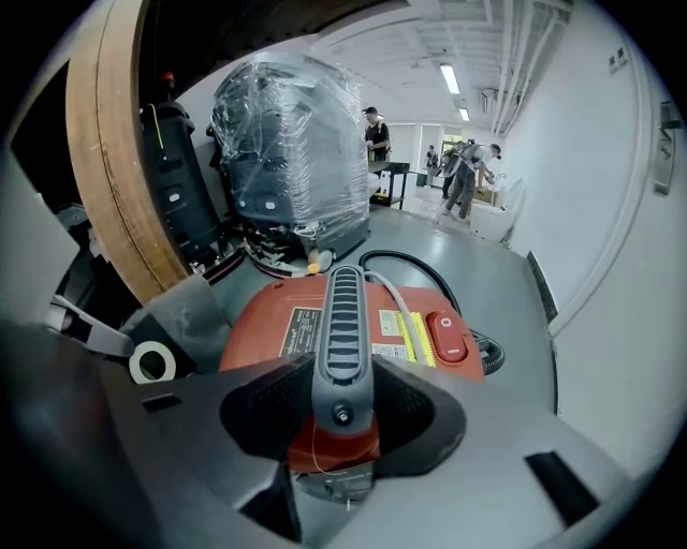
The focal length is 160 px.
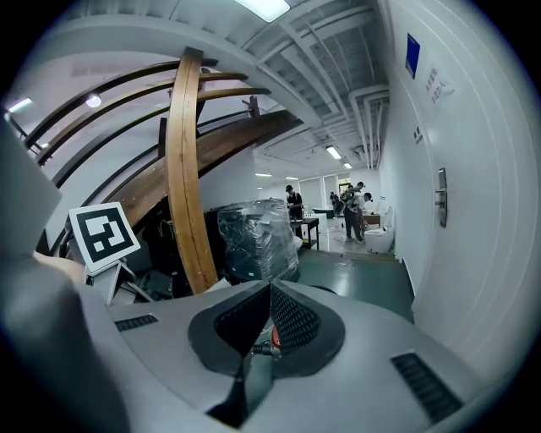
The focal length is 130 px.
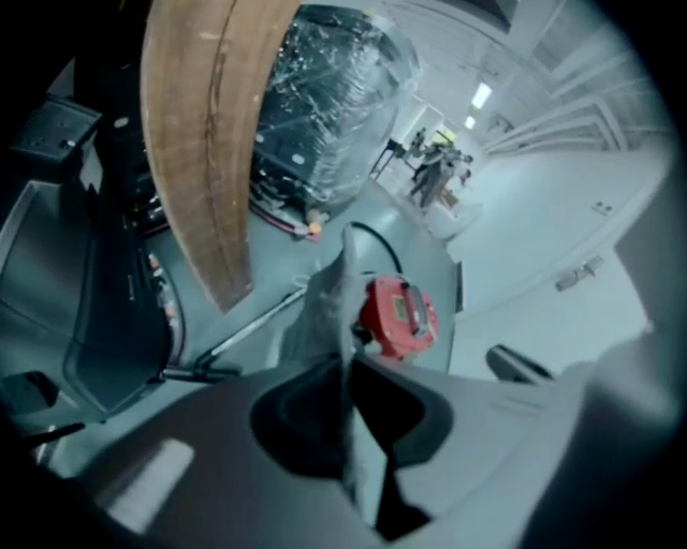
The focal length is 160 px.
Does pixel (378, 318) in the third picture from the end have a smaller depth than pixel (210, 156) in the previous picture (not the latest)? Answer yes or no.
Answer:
Yes
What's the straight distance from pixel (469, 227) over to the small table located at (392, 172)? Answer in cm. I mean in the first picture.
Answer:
152 cm
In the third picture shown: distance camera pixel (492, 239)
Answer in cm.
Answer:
145 cm
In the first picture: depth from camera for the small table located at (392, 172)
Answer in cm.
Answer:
172 cm
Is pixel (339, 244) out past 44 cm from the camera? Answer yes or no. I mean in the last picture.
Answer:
Yes
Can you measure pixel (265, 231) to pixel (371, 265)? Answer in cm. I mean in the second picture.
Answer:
168 cm
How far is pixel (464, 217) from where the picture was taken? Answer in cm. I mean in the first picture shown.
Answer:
255 cm
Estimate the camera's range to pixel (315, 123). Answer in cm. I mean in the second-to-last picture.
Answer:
188 cm
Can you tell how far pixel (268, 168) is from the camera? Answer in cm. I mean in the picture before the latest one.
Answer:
425 cm
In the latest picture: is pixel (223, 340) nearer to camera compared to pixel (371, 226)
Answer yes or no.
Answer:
Yes
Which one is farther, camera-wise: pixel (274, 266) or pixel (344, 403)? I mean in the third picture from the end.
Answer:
Pixel (274, 266)
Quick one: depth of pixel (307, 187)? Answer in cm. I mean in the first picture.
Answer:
61 cm
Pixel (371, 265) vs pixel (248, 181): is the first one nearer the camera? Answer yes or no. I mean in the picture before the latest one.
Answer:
Yes
